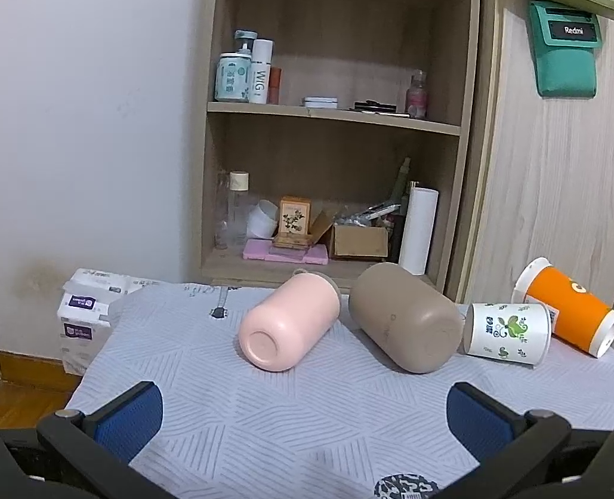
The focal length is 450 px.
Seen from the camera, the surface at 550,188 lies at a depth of 28.6 inches.
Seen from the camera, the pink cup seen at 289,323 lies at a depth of 14.2 inches.
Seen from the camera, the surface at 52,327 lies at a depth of 48.7 inches.
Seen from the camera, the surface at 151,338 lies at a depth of 15.7 inches.
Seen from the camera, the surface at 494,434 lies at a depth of 4.0 inches.
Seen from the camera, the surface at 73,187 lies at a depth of 43.6 inches.
